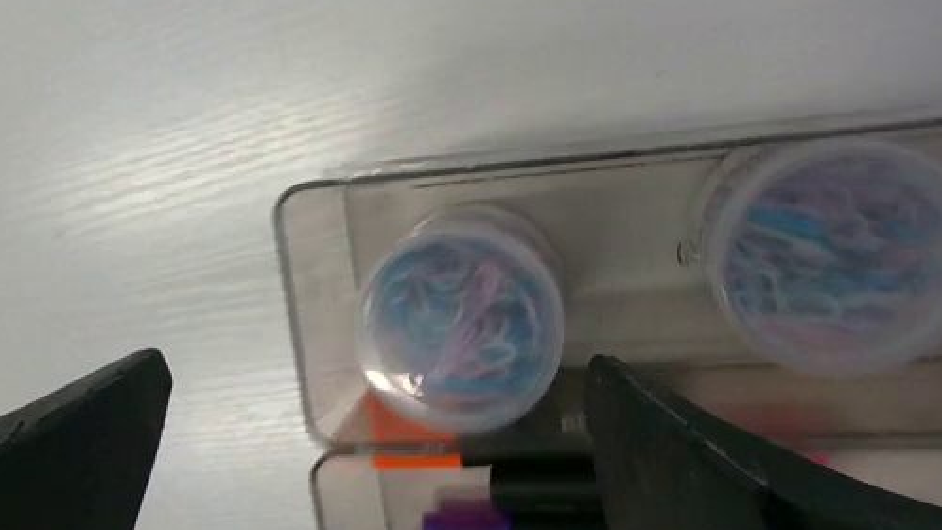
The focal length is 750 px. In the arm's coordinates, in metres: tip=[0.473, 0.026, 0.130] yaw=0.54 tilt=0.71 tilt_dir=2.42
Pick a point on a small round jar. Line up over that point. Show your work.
Small round jar: pixel (462, 311)
Going straight down, the gripper lands at: (434, 306)
Offset right in the picture ~ 0.008 m
Offset up in the picture ~ -0.001 m
Picture right, in the arm's axes = (cos(yaw), sin(yaw)) = (cos(0.54), sin(0.54)) = (0.858, 0.514)
Picture up, in the arm's axes = (-sin(yaw), cos(yaw)) = (-0.514, 0.858)
Move = offset right * picture right + offset up * picture up = 0.008 * (0.858, 0.514) + (-0.001) * (-0.514, 0.858) = (0.007, 0.003) m
New position = tip + move = (0.473, 0.026) + (0.007, 0.003) = (0.480, 0.029) m
Length of the move = sqrt(0.007**2 + 0.003**2) = 0.008 m
Lined up before moving (within 0.02 m)? 0.008 < 0.02, so yes
